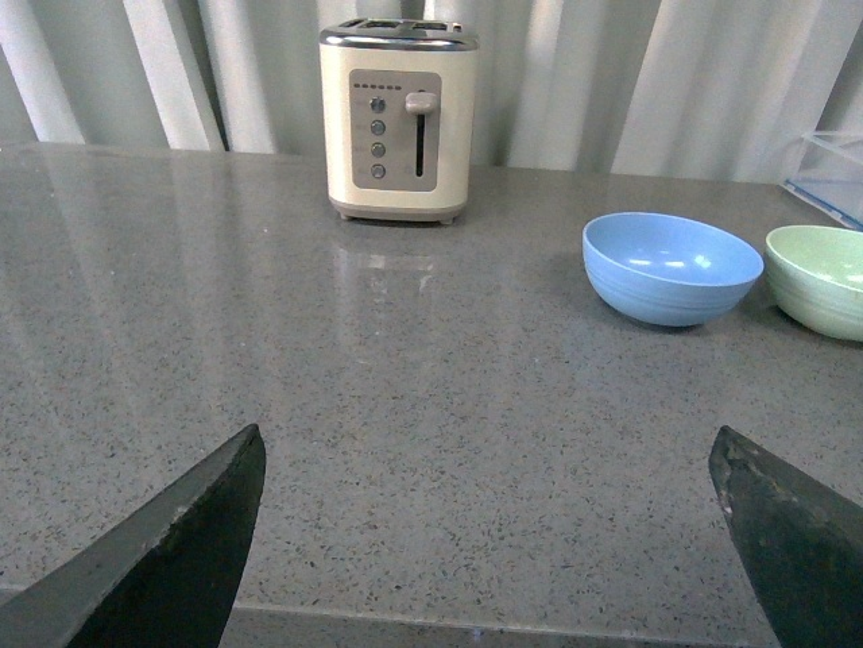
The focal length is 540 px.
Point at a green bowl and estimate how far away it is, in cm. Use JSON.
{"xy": [816, 290], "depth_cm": 38.9}
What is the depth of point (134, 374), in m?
0.345
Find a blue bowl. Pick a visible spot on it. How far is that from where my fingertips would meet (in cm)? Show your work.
Where the fingertips would meet: at (478, 445), depth: about 10.2 cm
Blue bowl: at (651, 255), depth: about 47.8 cm
Forward = object depth - fingertip depth = 47.8 - 10.2 = 37.6 cm
Right of the fingertips: about 18.8 cm
Down from the fingertips: about -8.9 cm
Distance = sqrt(forward^2 + right^2 + down^2) = sqrt(37.6^2 + 18.8^2 + (-8.9)^2) = 43.0 cm
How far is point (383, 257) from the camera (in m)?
0.509
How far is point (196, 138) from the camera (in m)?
0.789
